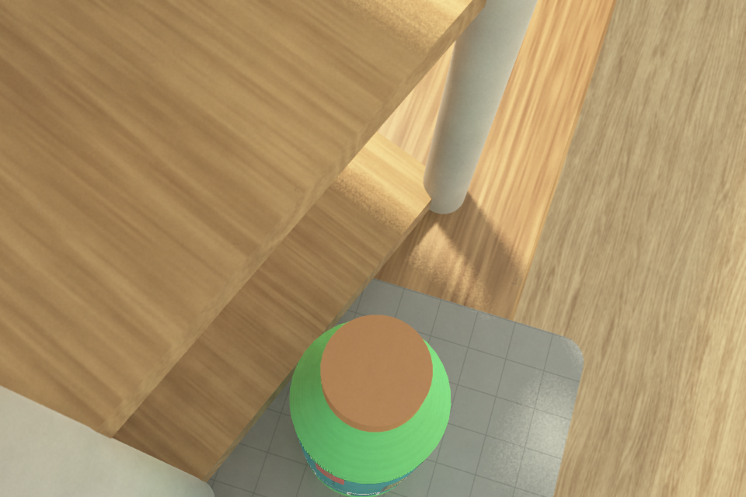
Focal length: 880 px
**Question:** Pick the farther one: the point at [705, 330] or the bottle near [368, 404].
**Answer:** point at [705, 330]

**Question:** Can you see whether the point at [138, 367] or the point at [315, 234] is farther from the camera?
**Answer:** point at [315, 234]

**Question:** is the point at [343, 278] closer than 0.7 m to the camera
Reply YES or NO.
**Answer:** YES

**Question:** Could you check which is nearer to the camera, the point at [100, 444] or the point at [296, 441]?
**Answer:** point at [100, 444]

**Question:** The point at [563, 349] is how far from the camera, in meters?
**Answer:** 0.398

